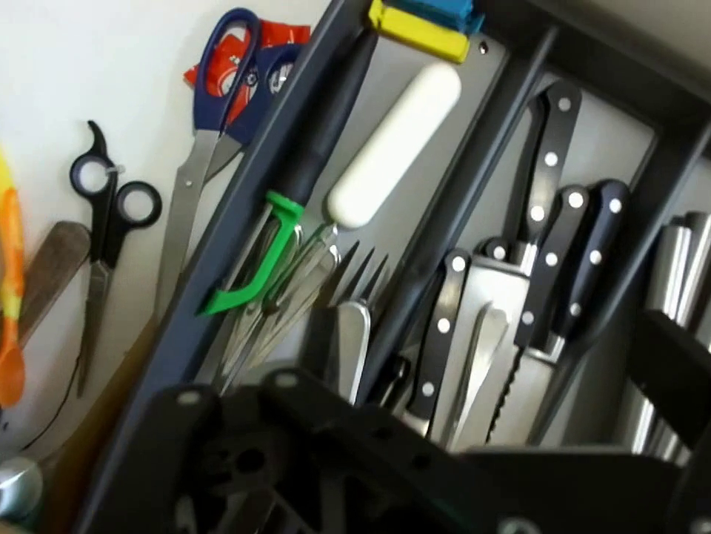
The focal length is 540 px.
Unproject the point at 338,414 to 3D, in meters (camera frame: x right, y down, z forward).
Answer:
(-0.003, 0.027, 0.098)

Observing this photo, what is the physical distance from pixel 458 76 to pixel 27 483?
35.9 centimetres

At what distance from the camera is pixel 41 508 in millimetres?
354

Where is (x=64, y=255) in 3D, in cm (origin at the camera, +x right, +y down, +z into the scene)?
(-18.5, -0.7, 35.5)

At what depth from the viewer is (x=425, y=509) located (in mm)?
74

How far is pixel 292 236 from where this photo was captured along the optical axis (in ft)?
1.08

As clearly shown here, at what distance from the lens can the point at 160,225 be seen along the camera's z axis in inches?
13.98

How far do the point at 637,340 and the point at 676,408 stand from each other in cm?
2.5

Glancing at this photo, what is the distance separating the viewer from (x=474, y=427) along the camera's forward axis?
1.071 feet

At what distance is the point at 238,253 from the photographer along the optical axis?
32.7 centimetres

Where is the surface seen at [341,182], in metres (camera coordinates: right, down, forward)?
(-0.008, -0.050, 0.322)

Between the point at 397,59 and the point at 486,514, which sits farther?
the point at 397,59

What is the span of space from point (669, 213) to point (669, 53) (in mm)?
96

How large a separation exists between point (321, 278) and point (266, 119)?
0.324 feet

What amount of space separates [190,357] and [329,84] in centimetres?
18.3

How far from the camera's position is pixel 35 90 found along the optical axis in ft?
1.17

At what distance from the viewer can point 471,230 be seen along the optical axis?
0.34 meters

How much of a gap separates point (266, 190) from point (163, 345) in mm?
105

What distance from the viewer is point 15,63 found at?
355 mm

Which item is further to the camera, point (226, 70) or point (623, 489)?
point (226, 70)

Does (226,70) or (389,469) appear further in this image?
(226,70)

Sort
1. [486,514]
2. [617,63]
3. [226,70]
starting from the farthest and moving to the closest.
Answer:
[226,70] → [617,63] → [486,514]

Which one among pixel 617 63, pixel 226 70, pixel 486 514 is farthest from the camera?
pixel 226 70
